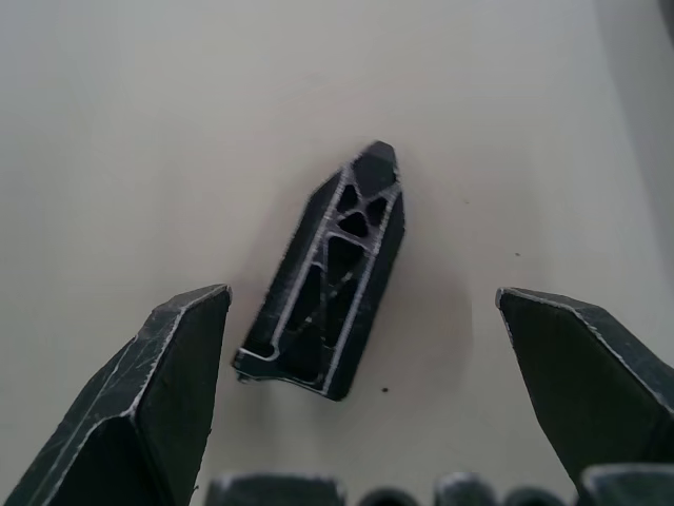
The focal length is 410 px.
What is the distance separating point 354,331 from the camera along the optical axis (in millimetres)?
102

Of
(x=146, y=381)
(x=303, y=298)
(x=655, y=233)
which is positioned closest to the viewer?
(x=146, y=381)

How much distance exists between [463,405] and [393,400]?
0.017m

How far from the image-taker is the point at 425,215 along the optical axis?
0.396ft

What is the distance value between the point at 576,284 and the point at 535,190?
0.100 ft

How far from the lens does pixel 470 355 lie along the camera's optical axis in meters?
0.106

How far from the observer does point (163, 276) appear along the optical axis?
4.43 inches

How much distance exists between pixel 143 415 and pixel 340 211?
6.5 centimetres

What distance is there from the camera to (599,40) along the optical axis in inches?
5.91

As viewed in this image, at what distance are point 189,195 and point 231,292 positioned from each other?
0.033 metres

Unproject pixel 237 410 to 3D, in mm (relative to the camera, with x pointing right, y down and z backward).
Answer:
(-25, 39, -101)

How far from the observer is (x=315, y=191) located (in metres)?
0.119

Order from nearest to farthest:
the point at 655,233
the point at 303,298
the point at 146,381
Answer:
1. the point at 146,381
2. the point at 303,298
3. the point at 655,233

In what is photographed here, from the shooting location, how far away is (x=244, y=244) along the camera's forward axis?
4.56 inches

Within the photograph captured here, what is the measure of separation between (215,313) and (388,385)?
4.6 centimetres

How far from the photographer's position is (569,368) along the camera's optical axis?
76 millimetres

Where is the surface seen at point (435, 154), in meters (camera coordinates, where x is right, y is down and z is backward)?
(0.029, -0.029, -0.128)

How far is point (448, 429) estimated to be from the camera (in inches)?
3.91

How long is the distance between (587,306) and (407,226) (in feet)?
0.174

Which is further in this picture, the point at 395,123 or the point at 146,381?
the point at 395,123

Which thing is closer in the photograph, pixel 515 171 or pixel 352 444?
pixel 352 444

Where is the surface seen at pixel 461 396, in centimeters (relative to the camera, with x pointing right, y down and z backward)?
(3.0, 3.6, -10.2)
